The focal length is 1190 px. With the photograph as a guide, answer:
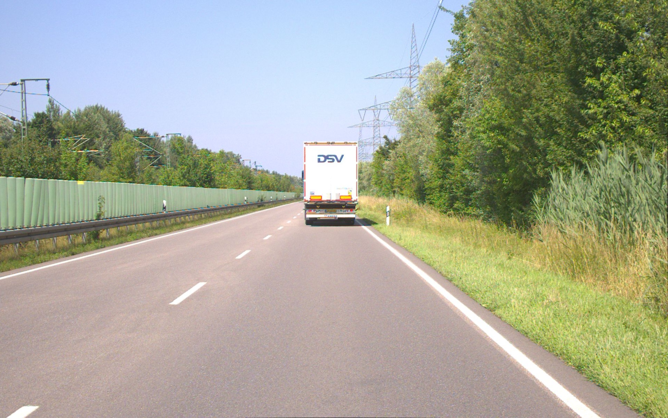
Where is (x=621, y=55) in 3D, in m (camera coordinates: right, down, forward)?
(7.41, -3.78, 30.52)

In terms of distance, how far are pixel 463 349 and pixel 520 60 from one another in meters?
27.9

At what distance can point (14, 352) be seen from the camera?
448 inches

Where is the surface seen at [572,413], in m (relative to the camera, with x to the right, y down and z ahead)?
(1.65, 1.42, 8.18)

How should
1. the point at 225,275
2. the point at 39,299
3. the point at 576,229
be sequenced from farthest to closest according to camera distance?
1. the point at 225,275
2. the point at 576,229
3. the point at 39,299

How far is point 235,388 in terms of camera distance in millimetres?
9050

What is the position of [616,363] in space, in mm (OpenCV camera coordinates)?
(2303, 1276, 9645)

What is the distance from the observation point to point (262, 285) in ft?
62.8

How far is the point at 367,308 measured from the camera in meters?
15.3

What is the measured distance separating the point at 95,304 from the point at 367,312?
151 inches

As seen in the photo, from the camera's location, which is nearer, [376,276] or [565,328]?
[565,328]

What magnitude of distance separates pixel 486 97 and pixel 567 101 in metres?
11.5

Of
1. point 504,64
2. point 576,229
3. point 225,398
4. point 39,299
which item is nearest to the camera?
point 225,398

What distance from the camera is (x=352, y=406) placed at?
8.43 metres

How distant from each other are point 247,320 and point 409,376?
16.1 feet

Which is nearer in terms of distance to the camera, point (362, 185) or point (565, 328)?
point (565, 328)

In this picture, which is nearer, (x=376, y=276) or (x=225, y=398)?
(x=225, y=398)

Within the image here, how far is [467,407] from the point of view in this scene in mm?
8390

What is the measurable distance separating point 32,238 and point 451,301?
1413 cm

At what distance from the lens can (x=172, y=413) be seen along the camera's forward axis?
8235 millimetres

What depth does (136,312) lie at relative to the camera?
15.1m

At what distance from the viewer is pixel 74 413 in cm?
815

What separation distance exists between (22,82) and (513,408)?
62191mm
